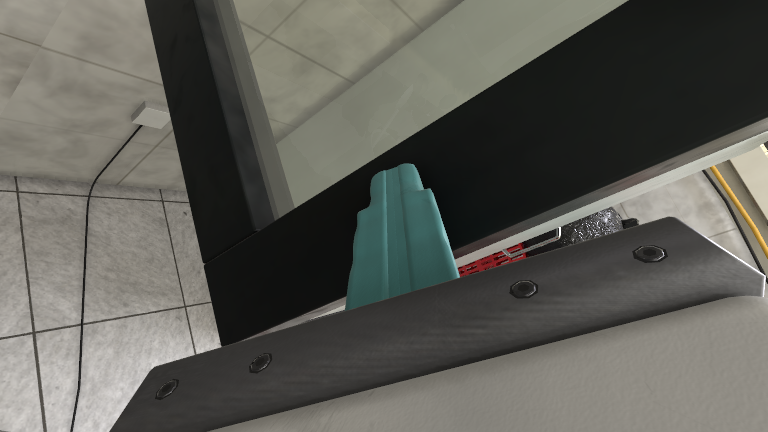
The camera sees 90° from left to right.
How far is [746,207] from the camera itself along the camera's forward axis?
2440mm

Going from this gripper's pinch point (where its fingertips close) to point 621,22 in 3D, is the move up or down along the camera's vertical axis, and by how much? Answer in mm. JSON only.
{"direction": "up", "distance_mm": 62}

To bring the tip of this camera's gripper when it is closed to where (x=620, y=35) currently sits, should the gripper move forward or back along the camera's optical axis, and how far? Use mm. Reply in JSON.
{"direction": "back", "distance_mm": 37}

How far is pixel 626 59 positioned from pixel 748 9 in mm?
36

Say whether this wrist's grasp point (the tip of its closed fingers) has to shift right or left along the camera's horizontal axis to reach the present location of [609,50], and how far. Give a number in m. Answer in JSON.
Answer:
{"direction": "right", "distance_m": 0.079}

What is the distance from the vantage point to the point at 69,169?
3.960 feet

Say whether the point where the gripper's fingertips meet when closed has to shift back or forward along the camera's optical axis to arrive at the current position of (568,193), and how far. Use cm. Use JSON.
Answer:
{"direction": "back", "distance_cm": 3.0}

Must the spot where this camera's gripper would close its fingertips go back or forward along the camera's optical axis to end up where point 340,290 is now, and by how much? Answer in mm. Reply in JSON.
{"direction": "forward", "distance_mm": 29}

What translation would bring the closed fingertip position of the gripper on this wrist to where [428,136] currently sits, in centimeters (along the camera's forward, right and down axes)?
(0.4, 1.4, -2.7)

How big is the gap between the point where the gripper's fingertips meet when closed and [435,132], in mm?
33

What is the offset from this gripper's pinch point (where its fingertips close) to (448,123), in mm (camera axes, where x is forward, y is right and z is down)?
(-1, 23, -32)

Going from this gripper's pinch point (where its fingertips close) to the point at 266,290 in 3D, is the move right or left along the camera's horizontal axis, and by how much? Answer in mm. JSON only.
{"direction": "left", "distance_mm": 82}

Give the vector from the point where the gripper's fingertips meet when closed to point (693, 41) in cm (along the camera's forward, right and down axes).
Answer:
(-4.9, 10.1, -4.9)

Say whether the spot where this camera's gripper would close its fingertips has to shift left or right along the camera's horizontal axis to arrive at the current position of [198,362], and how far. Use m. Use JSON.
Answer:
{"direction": "left", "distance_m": 0.046}

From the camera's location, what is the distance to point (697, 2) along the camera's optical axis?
13.6 cm

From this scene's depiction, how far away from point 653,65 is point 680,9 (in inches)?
0.80

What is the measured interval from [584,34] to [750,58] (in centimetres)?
5.3

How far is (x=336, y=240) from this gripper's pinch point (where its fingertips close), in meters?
0.05

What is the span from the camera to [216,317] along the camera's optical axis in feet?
0.89

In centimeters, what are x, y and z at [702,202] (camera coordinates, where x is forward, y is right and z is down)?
(254.9, 209.4, -8.9)
